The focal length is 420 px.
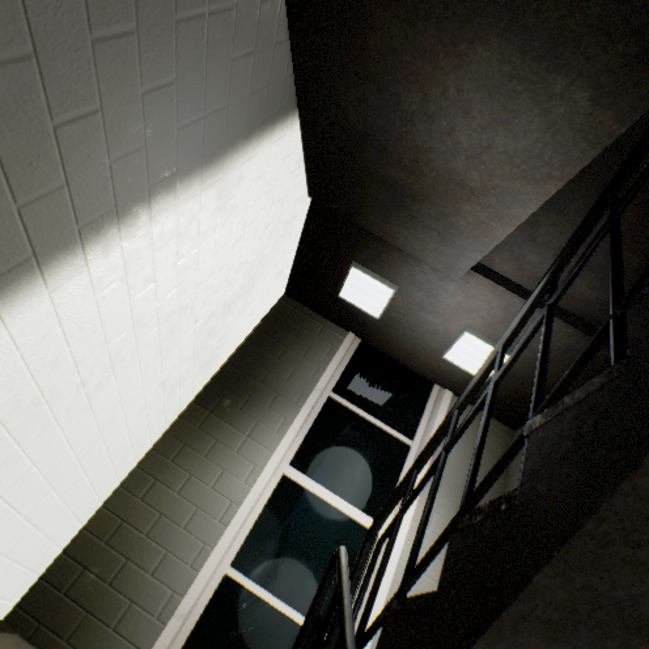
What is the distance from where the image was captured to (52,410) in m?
2.03

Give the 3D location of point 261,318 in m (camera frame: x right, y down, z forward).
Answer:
(-0.67, -0.08, 4.60)

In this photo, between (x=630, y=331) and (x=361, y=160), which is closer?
(x=630, y=331)

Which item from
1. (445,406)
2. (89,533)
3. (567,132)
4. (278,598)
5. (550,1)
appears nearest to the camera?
(550,1)

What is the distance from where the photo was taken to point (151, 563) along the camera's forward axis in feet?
10.6

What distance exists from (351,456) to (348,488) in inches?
11.9

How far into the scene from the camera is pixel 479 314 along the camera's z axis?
149 inches

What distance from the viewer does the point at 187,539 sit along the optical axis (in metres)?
3.37

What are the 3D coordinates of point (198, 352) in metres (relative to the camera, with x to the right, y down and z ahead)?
(-0.98, 0.21, 3.38)

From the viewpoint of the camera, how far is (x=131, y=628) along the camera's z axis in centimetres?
302

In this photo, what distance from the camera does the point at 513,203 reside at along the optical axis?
2.16 metres

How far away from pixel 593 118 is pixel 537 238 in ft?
6.41

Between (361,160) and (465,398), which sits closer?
(465,398)

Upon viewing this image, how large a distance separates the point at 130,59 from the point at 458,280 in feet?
9.86

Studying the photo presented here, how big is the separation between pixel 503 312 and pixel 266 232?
216 centimetres

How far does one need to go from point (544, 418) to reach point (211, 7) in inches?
66.4

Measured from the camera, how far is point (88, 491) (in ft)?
9.76

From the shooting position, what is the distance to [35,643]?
2881 millimetres

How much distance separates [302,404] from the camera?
4195 millimetres

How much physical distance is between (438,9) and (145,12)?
0.99 metres

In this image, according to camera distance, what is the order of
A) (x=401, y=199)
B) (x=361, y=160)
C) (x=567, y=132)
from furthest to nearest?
1. (x=401, y=199)
2. (x=361, y=160)
3. (x=567, y=132)

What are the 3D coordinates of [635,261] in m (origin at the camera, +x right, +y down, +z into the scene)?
(2.43, -0.50, 3.12)
